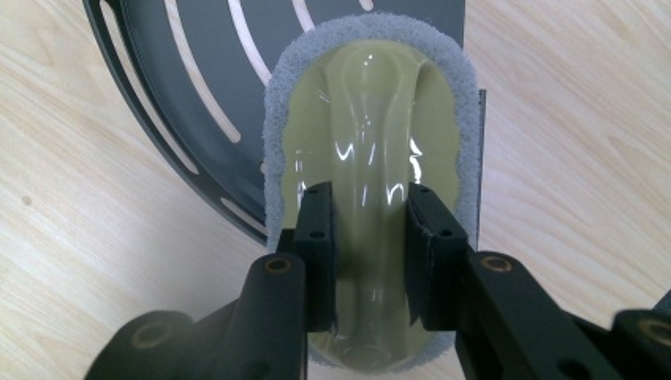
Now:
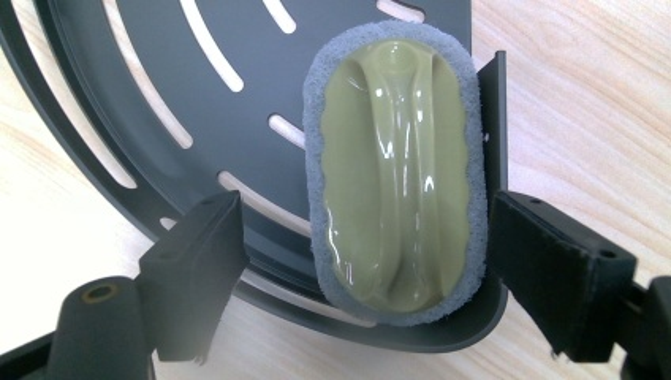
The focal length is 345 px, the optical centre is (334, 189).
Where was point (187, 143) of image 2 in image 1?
[236, 138]
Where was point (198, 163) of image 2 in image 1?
[245, 155]
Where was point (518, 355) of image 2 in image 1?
hidden
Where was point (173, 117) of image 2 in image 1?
[224, 117]
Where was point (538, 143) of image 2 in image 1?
[505, 152]
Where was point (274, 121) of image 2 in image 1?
hidden
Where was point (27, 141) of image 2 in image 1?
[100, 129]
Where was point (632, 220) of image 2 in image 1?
[566, 212]
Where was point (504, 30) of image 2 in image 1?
[486, 66]
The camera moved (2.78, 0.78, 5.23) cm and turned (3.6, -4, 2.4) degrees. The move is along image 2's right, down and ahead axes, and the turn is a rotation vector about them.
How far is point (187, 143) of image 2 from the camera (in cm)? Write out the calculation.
In image 1: (236, 138)
Lens distortion: small
With the camera's turn undone = (236, 138) rotated by (-3.6, 4, -2.4) degrees = (261, 164)
Shift in x = 261 - 187 = 74 px
Pixels from centre = 261 - 334 = -73 px
Depth = (focal length · move right - pixels from centre · move ahead) / shift = (345 · 2.78 - (-73) · 5.23) / 74 = (959.1 - (-381.79)) / 74 = 1340.89 / 74 = 18.1 cm
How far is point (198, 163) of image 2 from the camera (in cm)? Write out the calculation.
In image 1: (245, 155)
Lens distortion: small
With the camera's turn undone = (245, 155) rotated by (-3.6, 4, -2.4) degrees = (270, 180)
Shift in x = 270 - 198 = 72 px
Pixels from centre = 270 - 334 = -64 px
Depth = (focal length · move right - pixels from centre · move ahead) / shift = (345 · 2.78 - (-64) · 5.23) / 72 = (959.1 - (-334.72)) / 72 = 1293.82 / 72 = 18.0 cm
